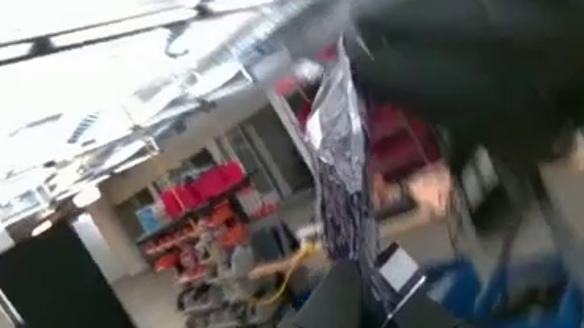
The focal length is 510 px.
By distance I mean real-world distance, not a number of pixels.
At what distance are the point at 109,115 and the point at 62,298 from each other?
1.73m

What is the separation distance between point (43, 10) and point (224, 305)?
2103 mm

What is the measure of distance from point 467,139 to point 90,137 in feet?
16.88

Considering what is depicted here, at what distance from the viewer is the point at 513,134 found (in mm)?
195

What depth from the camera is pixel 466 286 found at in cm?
274.7

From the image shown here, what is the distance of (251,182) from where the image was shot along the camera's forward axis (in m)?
3.15

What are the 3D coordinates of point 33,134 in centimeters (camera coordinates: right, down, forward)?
(-231.2, -25.5, 470.4)

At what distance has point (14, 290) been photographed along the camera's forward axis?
428.7 cm

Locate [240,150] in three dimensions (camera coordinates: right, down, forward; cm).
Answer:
(-51.9, -12.9, 530.8)

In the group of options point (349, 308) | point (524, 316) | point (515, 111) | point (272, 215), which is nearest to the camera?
point (349, 308)

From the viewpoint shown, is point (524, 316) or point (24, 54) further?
point (24, 54)

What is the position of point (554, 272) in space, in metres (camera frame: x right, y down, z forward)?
(1.231, 0.505, 2.298)

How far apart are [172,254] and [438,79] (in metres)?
3.30

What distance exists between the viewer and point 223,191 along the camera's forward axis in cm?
298.0

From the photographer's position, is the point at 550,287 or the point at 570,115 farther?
the point at 550,287

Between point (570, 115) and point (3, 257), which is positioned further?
point (3, 257)

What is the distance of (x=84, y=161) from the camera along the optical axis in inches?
194.22

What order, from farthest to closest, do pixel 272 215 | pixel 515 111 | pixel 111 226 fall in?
pixel 111 226 → pixel 272 215 → pixel 515 111

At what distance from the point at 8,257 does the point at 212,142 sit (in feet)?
6.85

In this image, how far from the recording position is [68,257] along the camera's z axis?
4509 millimetres

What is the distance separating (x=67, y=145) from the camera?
15.991 feet

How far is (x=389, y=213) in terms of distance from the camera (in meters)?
2.26

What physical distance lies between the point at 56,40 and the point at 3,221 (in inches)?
90.65
